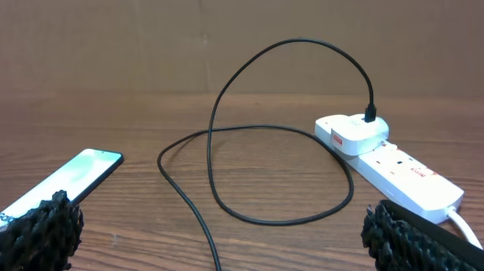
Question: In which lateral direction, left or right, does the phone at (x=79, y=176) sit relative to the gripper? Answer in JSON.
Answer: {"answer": "left"}

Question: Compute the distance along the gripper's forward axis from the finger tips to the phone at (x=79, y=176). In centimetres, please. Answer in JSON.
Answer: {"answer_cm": 25.1}

